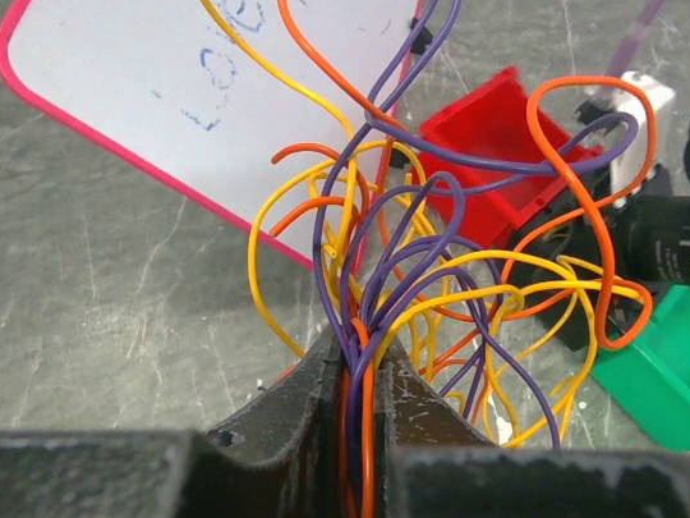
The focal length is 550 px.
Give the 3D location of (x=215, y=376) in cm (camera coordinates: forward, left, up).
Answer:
(45.4, 10.4, -9.5)

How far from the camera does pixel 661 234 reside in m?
0.318

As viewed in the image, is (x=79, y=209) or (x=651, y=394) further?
(x=79, y=209)

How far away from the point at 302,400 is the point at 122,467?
58 millimetres

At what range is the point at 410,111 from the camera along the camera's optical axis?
0.579 meters

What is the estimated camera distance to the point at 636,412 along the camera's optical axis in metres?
0.465

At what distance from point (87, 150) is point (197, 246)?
0.137 m

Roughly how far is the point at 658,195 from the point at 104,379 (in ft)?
1.390

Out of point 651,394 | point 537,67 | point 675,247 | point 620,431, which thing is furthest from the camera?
point 537,67

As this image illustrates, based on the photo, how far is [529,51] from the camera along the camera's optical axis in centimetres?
63.5

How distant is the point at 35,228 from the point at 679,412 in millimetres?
554

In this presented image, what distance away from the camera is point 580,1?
2.232 ft

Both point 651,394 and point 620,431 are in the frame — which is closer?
point 651,394

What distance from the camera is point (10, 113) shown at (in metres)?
0.522

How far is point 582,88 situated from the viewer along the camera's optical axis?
2.036ft

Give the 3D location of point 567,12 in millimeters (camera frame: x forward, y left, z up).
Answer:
(669, -279, 308)

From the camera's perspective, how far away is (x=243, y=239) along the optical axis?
50.1cm

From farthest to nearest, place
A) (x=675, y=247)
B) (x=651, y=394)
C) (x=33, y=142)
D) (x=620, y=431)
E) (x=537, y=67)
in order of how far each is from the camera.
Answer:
1. (x=537, y=67)
2. (x=33, y=142)
3. (x=620, y=431)
4. (x=651, y=394)
5. (x=675, y=247)

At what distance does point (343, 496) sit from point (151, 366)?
38.2 cm

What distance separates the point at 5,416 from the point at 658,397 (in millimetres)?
510

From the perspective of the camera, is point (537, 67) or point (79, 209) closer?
point (79, 209)

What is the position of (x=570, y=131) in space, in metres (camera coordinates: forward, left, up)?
(0.594, -0.250, 0.141)

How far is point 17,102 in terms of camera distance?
1.727ft
